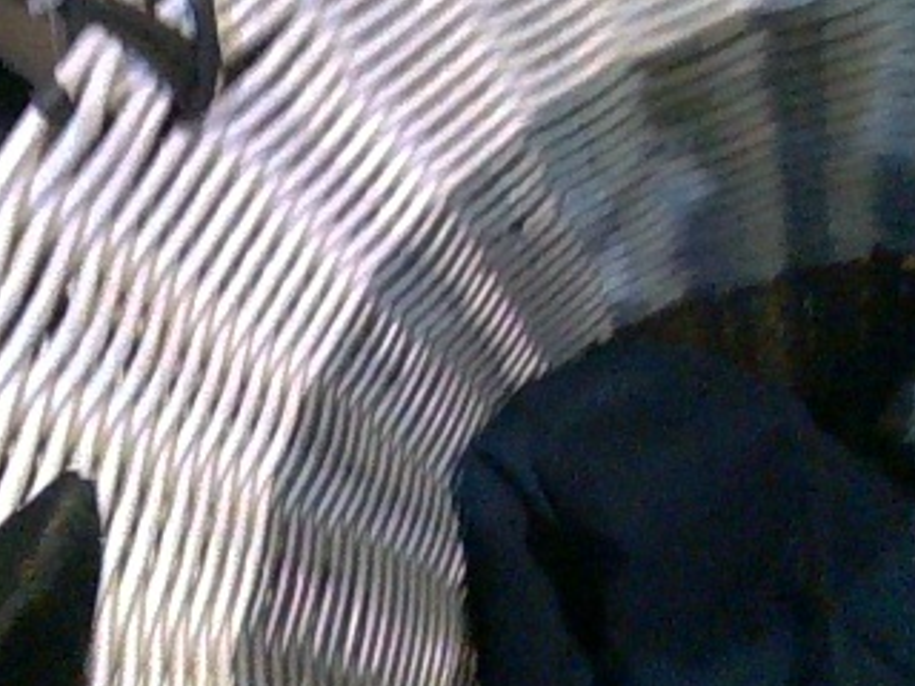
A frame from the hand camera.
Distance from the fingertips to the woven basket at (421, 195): 8.2 inches.
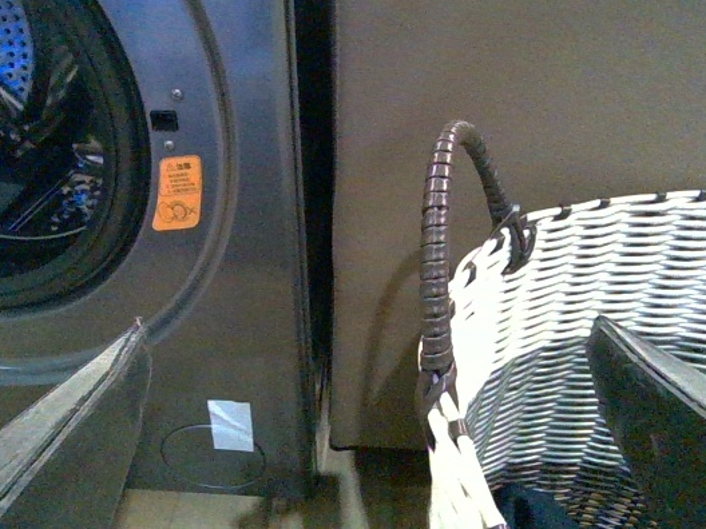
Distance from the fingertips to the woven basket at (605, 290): 13.3 inches.
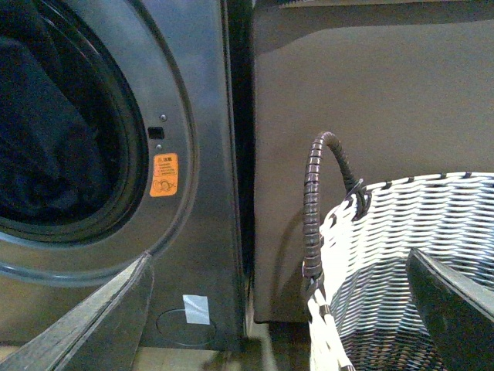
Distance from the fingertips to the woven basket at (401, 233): 12.8 inches.
